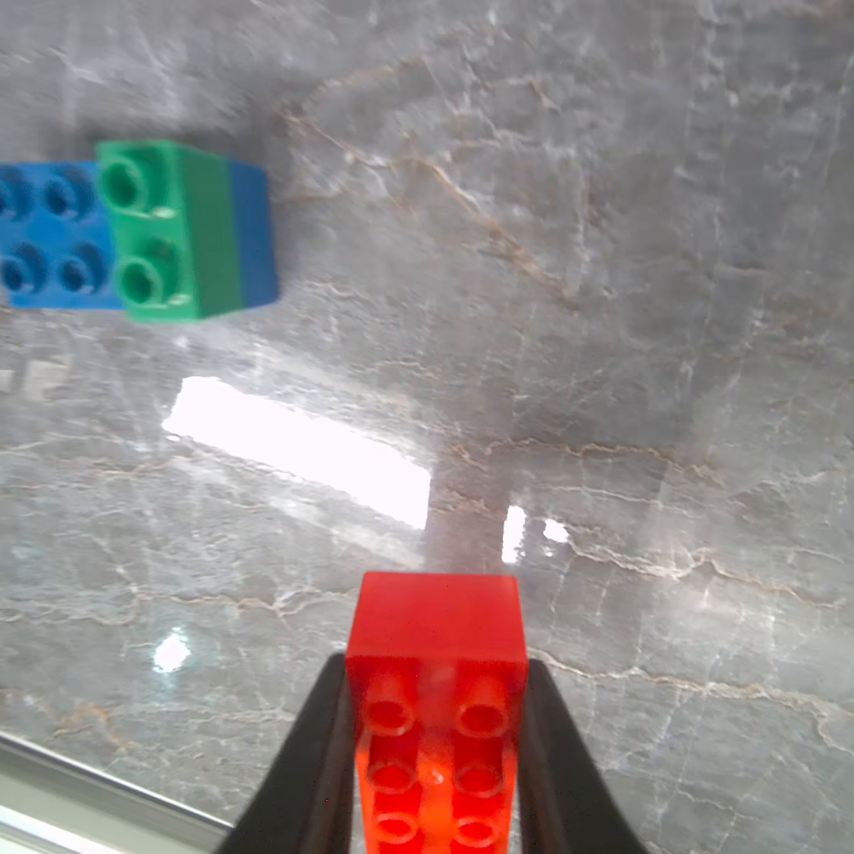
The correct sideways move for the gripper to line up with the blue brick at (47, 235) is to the left.
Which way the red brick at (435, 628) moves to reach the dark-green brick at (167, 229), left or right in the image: left.
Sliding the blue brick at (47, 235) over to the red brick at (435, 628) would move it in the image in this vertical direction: down.
